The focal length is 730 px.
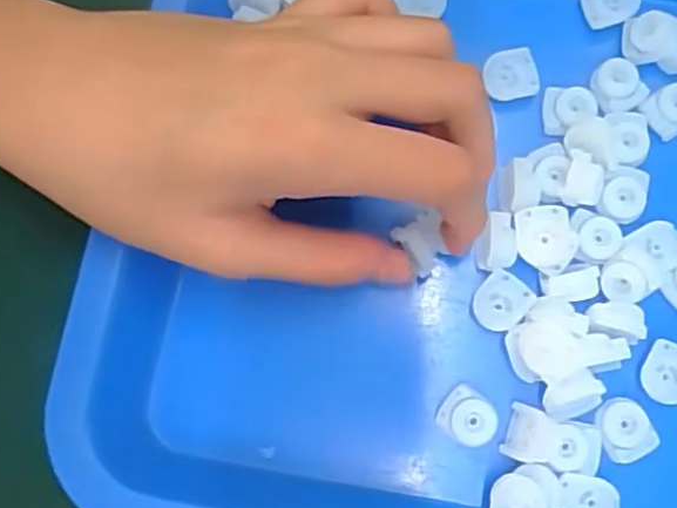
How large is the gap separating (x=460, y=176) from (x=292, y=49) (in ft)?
0.18

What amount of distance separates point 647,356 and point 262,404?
0.410 ft

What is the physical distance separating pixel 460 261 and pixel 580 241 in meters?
0.04

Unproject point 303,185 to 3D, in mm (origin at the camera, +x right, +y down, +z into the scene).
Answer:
(-8, -18, 189)

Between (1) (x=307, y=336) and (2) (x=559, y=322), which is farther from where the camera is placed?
(1) (x=307, y=336)

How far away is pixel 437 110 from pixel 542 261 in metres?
0.06

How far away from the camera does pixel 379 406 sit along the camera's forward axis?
0.24 metres

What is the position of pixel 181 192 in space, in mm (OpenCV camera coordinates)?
(-40, -16, 193)

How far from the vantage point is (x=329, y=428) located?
0.785 feet

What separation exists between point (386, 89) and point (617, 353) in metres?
0.11

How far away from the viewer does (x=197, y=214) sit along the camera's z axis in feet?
0.65

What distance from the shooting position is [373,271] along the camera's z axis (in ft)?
0.74

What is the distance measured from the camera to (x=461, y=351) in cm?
23.7

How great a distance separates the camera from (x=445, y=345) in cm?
23.8

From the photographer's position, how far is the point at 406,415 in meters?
0.24

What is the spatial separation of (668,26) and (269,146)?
150mm

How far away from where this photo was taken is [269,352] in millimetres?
243

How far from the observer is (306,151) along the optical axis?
0.596 feet

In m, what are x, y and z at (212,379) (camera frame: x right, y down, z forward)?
(-0.039, 0.040, 0.241)

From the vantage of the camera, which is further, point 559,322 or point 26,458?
point 26,458
